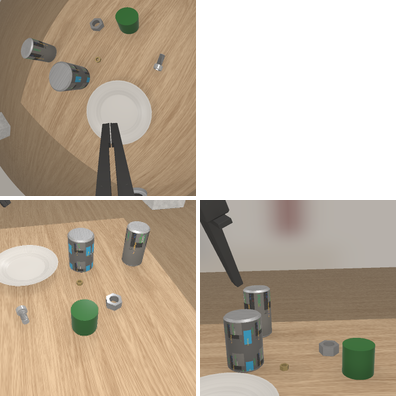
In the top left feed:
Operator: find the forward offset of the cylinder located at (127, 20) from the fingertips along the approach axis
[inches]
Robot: About 8.6 inches.
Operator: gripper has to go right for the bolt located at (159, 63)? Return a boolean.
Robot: True
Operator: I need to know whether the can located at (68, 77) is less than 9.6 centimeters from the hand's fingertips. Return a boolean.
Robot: False
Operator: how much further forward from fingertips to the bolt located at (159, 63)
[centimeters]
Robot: Close to 18.8 centimeters.
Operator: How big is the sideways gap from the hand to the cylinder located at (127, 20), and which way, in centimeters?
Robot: About 5.6 centimeters to the right, I think.
